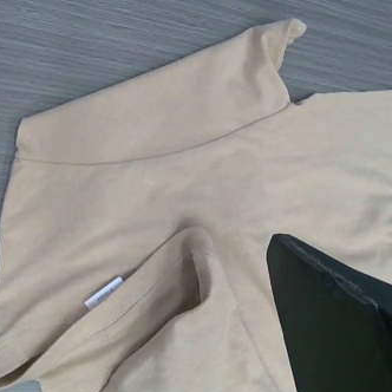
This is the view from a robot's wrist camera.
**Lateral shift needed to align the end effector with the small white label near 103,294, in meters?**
0.027 m to the left.

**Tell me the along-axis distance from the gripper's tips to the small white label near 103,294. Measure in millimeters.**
67 mm.

